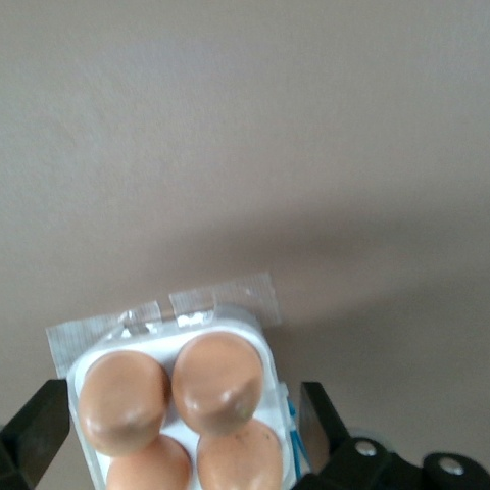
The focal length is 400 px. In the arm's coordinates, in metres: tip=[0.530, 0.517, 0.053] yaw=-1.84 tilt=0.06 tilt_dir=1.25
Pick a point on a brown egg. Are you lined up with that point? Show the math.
Brown egg: at (124, 395)
Where the gripper would land: (190, 377)
Error right in the picture ≈ -0.028 m
Error up in the picture ≈ -0.005 m
Picture right, in the arm's axes = (cos(yaw), sin(yaw)) = (cos(-1.84), sin(-1.84)) = (-0.266, -0.964)
Picture up, in the arm's axes = (-sin(yaw), cos(yaw)) = (0.964, -0.266)
Move = error right × picture right + error up × picture up = -0.028 × (-0.266, -0.964) + (-0.005) × (0.964, -0.266) = (0.003, 0.028) m
Target = tip + move = (0.530, 0.517) + (0.003, 0.028) = (0.533, 0.545) m
Length of the move = √(0.003² + 0.028²) = 0.028 m
Lined up (within 0.02 m)? 0.028 ≥ 0.02, so no
